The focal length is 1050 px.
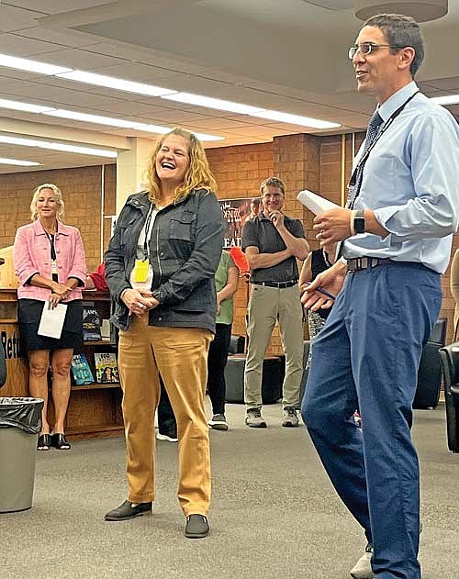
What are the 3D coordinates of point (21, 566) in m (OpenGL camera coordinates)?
(-0.70, -0.94, -3.56)

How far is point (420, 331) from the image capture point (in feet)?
9.60

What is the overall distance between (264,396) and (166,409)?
2945mm

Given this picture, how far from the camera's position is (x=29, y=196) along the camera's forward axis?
15.9 meters

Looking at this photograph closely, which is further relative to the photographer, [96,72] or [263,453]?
[96,72]

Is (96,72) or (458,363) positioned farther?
(96,72)

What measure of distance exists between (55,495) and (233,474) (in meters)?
1.07

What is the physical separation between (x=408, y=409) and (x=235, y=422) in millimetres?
5217

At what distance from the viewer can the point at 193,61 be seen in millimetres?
8672

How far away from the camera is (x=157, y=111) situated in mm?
10906

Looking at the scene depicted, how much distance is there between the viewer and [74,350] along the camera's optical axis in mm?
7055

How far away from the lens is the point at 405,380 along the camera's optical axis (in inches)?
114

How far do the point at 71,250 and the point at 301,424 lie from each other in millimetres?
2439

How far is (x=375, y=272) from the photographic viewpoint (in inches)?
115

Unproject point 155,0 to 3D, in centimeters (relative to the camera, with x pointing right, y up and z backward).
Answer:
(-51, 200, -730)

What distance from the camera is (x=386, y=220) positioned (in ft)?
9.11

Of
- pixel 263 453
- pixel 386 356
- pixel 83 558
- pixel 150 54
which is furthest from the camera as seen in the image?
pixel 150 54

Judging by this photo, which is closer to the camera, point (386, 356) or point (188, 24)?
point (386, 356)

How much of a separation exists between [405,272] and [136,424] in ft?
5.49

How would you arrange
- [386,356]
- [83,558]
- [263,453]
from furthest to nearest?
1. [263,453]
2. [83,558]
3. [386,356]

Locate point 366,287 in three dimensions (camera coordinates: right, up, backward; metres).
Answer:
(0.38, 0.01, -2.93)

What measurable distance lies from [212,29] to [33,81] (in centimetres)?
182

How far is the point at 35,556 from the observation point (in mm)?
3705
